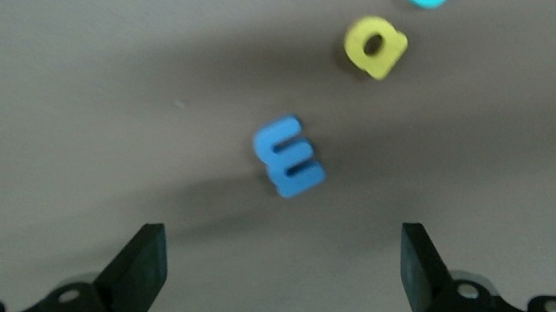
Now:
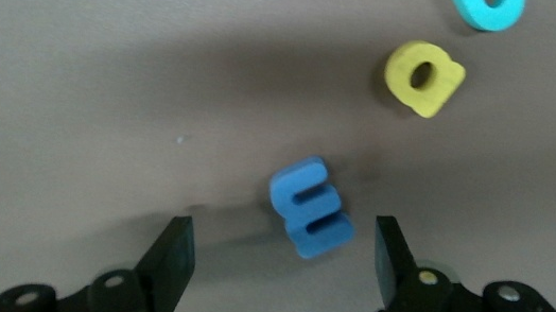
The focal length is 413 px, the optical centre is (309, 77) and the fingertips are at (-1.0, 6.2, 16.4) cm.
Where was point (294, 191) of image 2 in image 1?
[273, 142]
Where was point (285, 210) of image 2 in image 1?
[267, 158]
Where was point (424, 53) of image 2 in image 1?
[374, 26]
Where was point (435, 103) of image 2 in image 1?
[385, 67]
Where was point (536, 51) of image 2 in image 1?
[465, 22]
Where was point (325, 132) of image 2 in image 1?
[297, 93]
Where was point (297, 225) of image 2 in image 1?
[277, 170]
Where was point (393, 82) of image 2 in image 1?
[350, 50]
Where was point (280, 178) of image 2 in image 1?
[261, 133]
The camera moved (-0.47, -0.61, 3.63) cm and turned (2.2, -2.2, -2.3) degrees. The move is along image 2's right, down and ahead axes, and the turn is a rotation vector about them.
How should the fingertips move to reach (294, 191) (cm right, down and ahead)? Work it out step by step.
In image 1: (273, 142)
Lens distortion: small
Corrected for the turn = (273, 142) rotated by (-2.2, 2.2, 2.3) degrees = (286, 157)
Parallax in y = 157 − 191 = -34 px
Pixels from centre = 157 − 77 = 80 px
Depth = (focal length × move down − pixels from centre × move ahead) ÷ parallax = (413 × (-0.61) − 80 × 3.63) ÷ (-34) = (-251.93 − 290.4) ÷ (-34) = -542.33 ÷ (-34) = 16.0 cm
Right of the camera = (x − centre x) × depth ÷ focal length = (294 − 309) × 16.0 ÷ 413 = -0.6 cm
Down from the camera = (y − centre y) × depth ÷ focal length = (191 − 77) × 16.0 ÷ 413 = 4.4 cm
Offset = (right, down, depth) − fingertips = (-0.6, 4.4, 16.0) − (-1.0, 6.2, 16.4) = (0.4, -1.8, -0.4) cm
Would closing now pinch that exact spot? no
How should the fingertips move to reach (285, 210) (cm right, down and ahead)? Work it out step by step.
In image 1: (267, 158)
Lens distortion: small
Corrected for the turn = (267, 158) rotated by (-2.2, 2.2, 2.3) degrees = (279, 173)
Parallax in y = 173 − 210 = -37 px
Pixels from centre = 173 − 77 = 96 px
Depth = (focal length × move down − pixels from centre × move ahead) ÷ parallax = (413 × (-0.61) − 96 × 3.63) ÷ (-37) = (-251.93 − 348.48) ÷ (-37) = -600.41 ÷ (-37) = 16.2 cm
Right of the camera = (x − centre x) × depth ÷ focal length = (285 − 309) × 16.2 ÷ 413 = -0.9 cm
Down from the camera = (y − centre y) × depth ÷ focal length = (210 − 77) × 16.2 ÷ 413 = 5.2 cm
Offset = (right, down, depth) − fingertips = (-0.9, 5.2, 16.2) − (-1.0, 6.2, 16.4) = (0.1, -1.0, -0.2) cm
Would closing now pinch that exact spot? maybe
